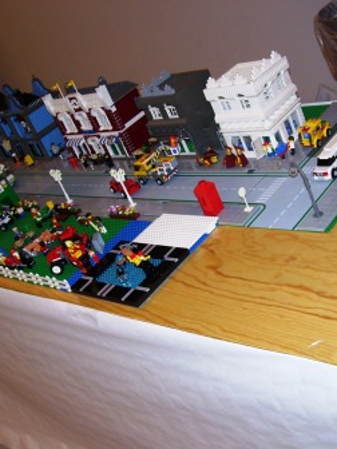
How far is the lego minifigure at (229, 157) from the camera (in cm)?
151.3
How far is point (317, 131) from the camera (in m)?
1.41
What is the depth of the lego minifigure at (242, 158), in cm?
148.7
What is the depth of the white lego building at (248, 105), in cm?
149.1
